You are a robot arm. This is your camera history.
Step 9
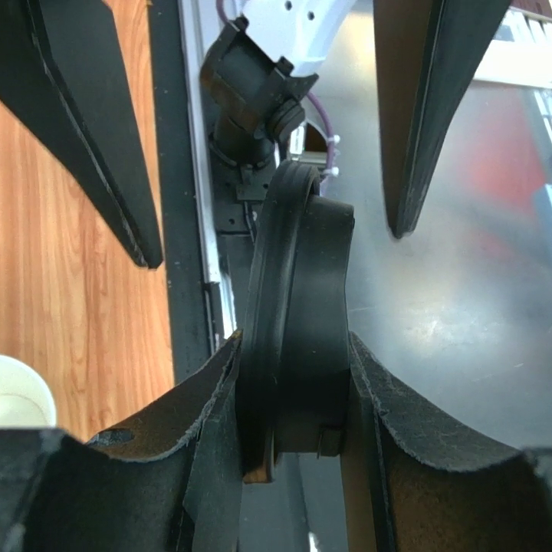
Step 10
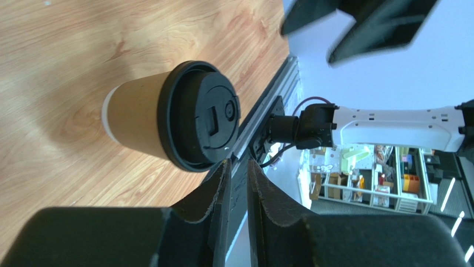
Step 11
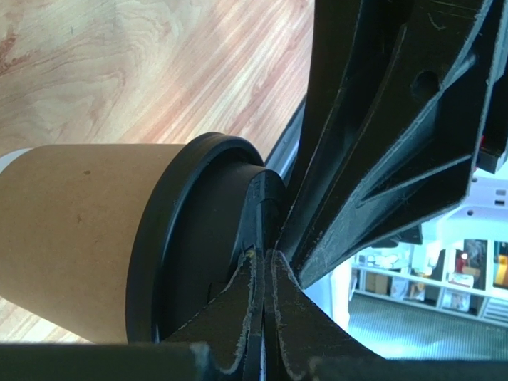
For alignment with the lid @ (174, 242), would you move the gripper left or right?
Left.

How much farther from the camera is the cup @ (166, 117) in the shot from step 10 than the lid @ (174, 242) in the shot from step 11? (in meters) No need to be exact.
0.04m.

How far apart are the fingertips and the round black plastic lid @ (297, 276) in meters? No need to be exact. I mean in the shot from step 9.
Approx. 0.04m.

